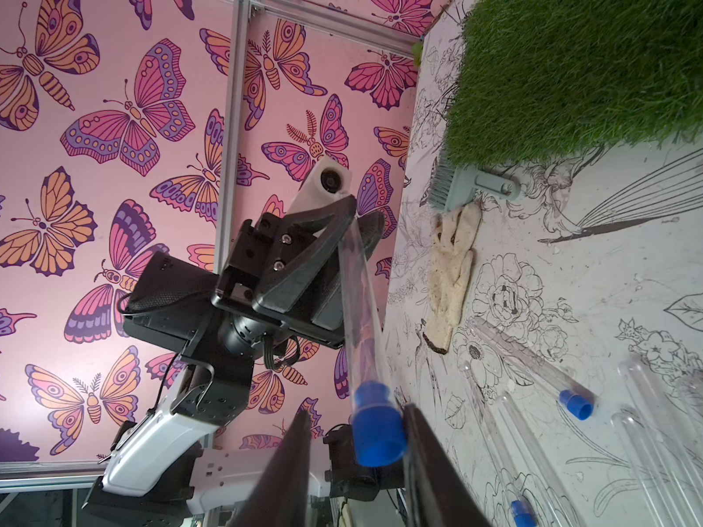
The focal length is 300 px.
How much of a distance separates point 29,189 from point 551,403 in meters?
0.943

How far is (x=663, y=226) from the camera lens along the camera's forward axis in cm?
20.4

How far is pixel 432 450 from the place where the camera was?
0.245ft

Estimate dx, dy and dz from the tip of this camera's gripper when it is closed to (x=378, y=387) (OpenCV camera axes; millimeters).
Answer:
(7, -12, 0)

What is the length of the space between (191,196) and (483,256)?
2.037 ft

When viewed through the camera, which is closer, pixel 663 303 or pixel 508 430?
pixel 663 303

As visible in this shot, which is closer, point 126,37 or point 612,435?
point 612,435

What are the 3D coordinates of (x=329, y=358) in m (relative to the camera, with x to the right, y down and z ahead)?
(-0.059, 0.238, 0.802)

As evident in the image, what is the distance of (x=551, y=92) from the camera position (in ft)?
0.849

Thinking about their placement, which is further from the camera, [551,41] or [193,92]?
[193,92]

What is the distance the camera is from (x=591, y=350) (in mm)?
244

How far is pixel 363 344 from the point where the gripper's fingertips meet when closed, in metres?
0.026

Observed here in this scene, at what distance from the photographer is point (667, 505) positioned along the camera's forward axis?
19.0cm

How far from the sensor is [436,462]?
0.233 ft

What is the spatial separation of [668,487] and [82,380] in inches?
38.04

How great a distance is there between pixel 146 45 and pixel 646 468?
92.2 centimetres

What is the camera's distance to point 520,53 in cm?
29.4

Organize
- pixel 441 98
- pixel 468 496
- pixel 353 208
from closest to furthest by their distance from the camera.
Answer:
pixel 468 496, pixel 353 208, pixel 441 98

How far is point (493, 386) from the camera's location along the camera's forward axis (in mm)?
349

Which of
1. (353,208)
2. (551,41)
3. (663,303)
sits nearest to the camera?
(353,208)

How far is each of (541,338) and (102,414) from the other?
0.919 metres

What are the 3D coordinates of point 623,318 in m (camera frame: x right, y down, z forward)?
(0.208, 0.039, 0.222)

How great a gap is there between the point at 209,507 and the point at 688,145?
605 mm

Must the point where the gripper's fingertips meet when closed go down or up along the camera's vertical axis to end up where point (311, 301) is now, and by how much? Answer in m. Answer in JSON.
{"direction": "up", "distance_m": 0.025}

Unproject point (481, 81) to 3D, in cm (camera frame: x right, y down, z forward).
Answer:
(15.9, -20.6, 35.4)

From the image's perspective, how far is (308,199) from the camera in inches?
9.92

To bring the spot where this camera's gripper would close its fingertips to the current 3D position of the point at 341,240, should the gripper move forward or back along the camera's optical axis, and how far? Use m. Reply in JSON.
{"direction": "forward", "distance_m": 0.070}
